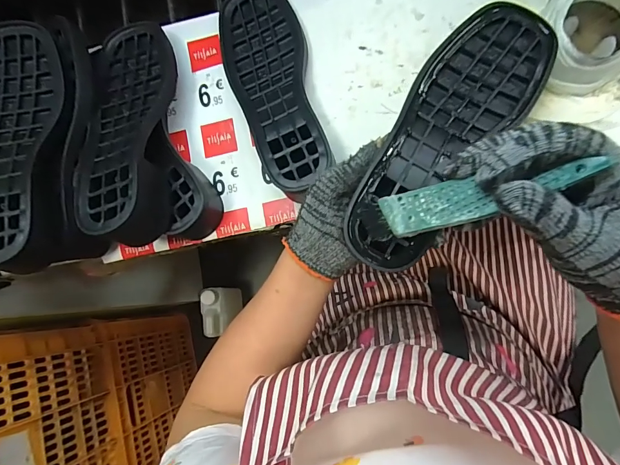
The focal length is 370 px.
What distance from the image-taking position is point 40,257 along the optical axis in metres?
0.354

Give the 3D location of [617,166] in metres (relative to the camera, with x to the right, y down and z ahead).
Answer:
(0.149, -0.032, 0.171)

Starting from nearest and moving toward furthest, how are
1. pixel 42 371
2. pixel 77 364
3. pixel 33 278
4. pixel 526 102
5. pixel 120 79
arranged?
1. pixel 526 102
2. pixel 120 79
3. pixel 33 278
4. pixel 42 371
5. pixel 77 364

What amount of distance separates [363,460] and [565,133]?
0.213m

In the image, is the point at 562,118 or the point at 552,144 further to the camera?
the point at 562,118

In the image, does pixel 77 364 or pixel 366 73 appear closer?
pixel 366 73

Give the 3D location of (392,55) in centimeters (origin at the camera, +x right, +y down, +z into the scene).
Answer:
(9.0, -18.8, 39.9)

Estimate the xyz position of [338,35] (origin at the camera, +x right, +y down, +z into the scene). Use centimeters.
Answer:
(3.3, -21.5, 41.5)

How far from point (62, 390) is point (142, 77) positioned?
0.626 meters

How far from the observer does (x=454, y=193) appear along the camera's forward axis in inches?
8.57

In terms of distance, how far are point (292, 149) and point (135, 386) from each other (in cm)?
81.6

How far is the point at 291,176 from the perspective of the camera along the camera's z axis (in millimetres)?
357

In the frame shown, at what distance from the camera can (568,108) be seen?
36.3 cm

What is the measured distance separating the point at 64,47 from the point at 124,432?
30.71 inches

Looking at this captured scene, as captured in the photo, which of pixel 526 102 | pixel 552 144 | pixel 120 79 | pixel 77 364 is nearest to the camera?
pixel 552 144

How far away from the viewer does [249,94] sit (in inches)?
16.01

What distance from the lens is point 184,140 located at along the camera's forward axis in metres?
0.435

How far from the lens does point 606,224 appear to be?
179 mm

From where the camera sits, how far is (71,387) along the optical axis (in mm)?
741

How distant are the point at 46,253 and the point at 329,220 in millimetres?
266

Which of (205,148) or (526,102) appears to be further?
(205,148)

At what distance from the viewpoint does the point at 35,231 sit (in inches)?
13.64

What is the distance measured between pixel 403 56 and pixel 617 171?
0.278 metres
